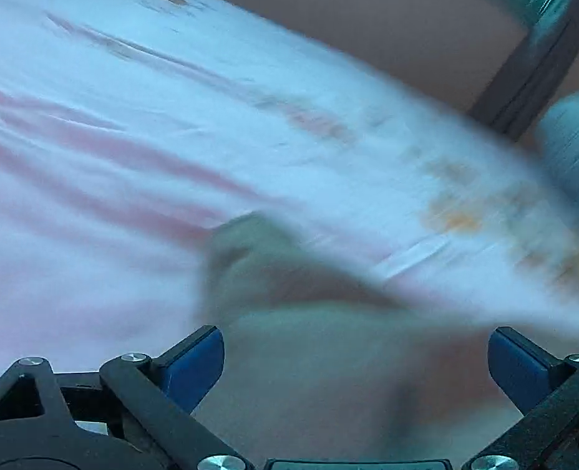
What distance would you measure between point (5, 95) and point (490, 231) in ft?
1.858

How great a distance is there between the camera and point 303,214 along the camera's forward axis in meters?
0.378

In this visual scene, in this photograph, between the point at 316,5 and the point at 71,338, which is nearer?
the point at 71,338

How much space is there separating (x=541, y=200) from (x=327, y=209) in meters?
0.711

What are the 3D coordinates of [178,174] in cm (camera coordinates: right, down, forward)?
(-8.4, -4.4, 34.0)

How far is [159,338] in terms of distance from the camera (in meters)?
0.222

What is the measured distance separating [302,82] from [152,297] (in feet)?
1.752

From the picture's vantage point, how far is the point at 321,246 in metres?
0.353

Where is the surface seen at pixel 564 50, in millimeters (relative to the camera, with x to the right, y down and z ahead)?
(956, -659, 1338)

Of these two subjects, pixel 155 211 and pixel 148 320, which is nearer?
pixel 148 320

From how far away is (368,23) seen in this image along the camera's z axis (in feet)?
4.542

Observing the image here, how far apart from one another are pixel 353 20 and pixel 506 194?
0.884 m

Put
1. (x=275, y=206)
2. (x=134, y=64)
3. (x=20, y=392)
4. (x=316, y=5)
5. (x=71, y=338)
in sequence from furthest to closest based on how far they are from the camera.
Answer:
(x=316, y=5), (x=134, y=64), (x=275, y=206), (x=71, y=338), (x=20, y=392)

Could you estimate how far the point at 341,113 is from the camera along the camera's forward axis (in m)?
0.655

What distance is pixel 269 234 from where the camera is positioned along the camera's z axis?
1.071ft

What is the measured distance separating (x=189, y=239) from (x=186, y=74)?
0.954 feet

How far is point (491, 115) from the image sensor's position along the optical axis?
4.888 feet

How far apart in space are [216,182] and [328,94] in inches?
16.13

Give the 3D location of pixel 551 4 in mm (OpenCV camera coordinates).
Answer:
(906, -826, 1306)

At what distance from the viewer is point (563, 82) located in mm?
1445

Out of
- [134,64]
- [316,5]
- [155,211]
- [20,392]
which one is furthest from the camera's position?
[316,5]

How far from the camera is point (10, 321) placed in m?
0.186

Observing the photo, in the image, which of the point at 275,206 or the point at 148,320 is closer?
the point at 148,320
